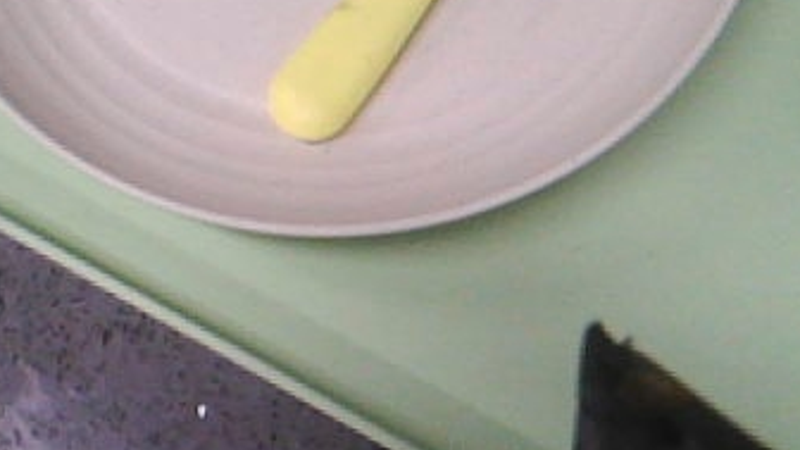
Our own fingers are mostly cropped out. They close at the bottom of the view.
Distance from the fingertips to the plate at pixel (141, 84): 197 mm.
